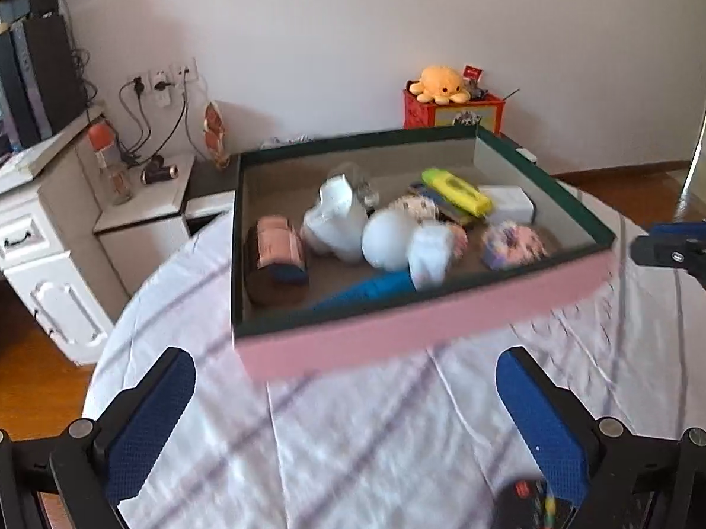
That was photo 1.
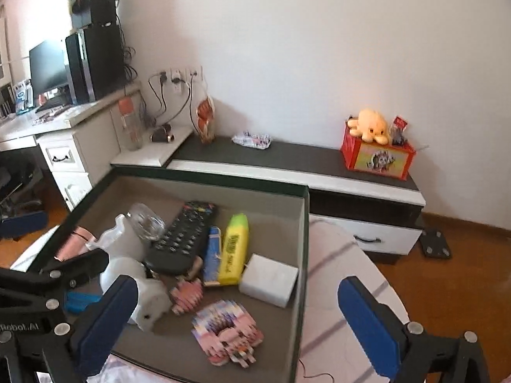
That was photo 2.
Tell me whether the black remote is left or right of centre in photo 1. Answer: right
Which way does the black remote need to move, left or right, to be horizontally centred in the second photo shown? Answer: right
